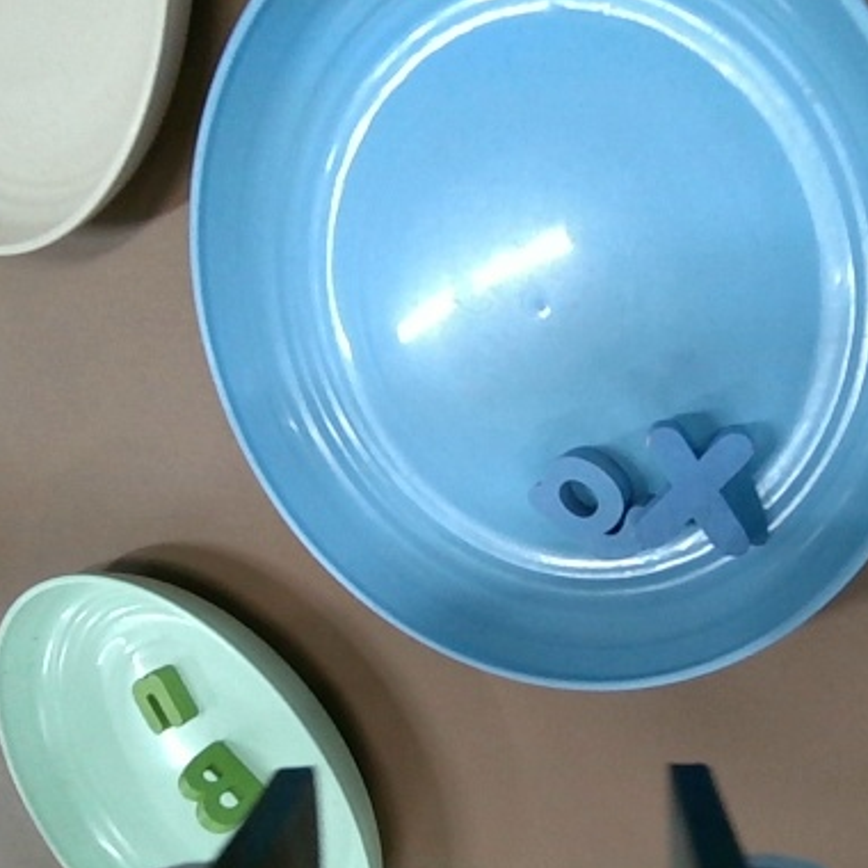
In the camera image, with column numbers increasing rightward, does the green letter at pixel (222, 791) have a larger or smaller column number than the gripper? smaller
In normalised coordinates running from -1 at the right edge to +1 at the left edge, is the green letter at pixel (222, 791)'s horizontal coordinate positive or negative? positive
